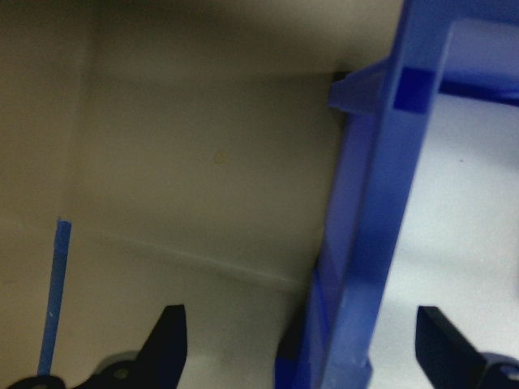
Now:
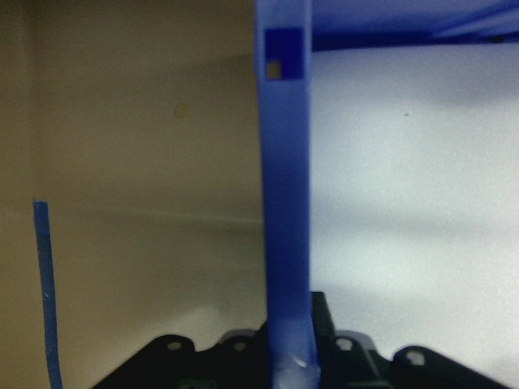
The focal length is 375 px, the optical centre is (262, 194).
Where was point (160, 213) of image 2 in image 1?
[181, 252]
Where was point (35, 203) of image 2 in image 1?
[59, 222]
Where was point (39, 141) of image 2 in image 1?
[76, 163]
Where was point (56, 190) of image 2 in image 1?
[83, 212]
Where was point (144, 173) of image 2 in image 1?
[173, 211]
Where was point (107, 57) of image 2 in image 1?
[159, 95]
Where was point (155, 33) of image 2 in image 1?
[210, 79]
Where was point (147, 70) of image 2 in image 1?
[196, 112]
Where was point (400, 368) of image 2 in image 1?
on the gripper
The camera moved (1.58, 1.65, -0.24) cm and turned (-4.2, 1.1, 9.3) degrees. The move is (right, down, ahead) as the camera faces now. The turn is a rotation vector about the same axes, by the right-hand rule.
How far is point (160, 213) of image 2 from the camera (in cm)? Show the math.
In image 1: (181, 252)
Lens distortion: small
Corrected for the turn = (181, 252) rotated by (4.2, -1.1, -9.3) degrees = (182, 237)
Disparity in y = 237 - 213 = 24 px
Pixels from centre = 237 - 194 = 43 px
Depth = (focal length · move down - pixels from centre · move ahead) / disparity = (375 · 1.65 - 43 · (-0.24)) / 24 = (618.75 - (-10.32)) / 24 = 629.07 / 24 = 26.2 cm
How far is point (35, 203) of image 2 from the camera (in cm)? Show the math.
In image 1: (59, 222)
Lens distortion: small
Corrected for the turn = (59, 222) rotated by (4.2, -1.1, -9.3) degrees = (56, 228)
Disparity in y = 228 - 203 = 25 px
Pixels from centre = 228 - 194 = 34 px
Depth = (focal length · move down - pixels from centre · move ahead) / disparity = (375 · 1.65 - 34 · (-0.24)) / 25 = (618.75 - (-8.16)) / 25 = 626.91 / 25 = 25.1 cm
